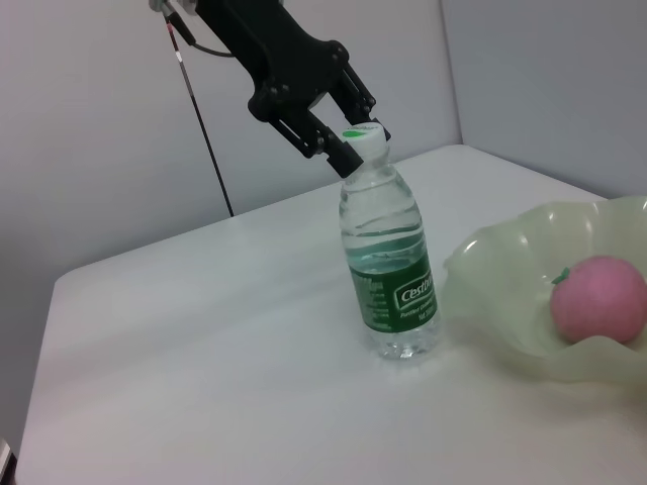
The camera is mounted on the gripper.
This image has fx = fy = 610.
(1) Depth-wise, which is further back, the spot at pixel 11,408 or the spot at pixel 455,288? Return JSON.
Solution: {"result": "spot at pixel 11,408"}
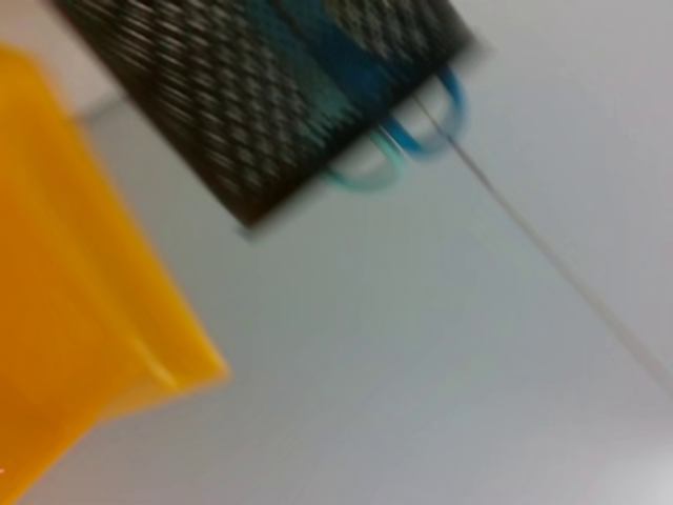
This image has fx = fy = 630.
(2) Depth-wise, which is further back, the spot at pixel 424,108 or the spot at pixel 171,183? Return JSON.
Solution: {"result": "spot at pixel 424,108"}
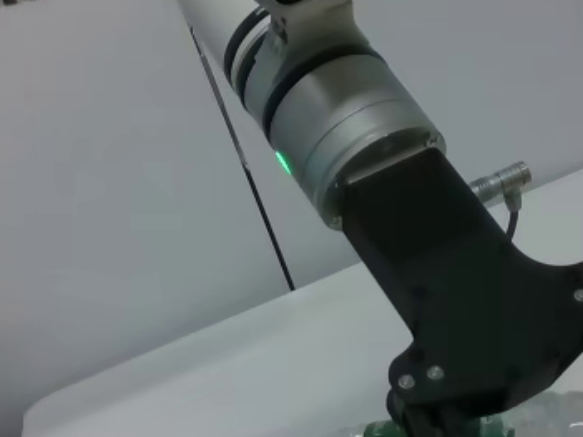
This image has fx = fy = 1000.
(3) Depth-wise, which is further back, the spot at pixel 557,95 or the spot at pixel 414,396? Return JSON.
Solution: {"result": "spot at pixel 557,95"}
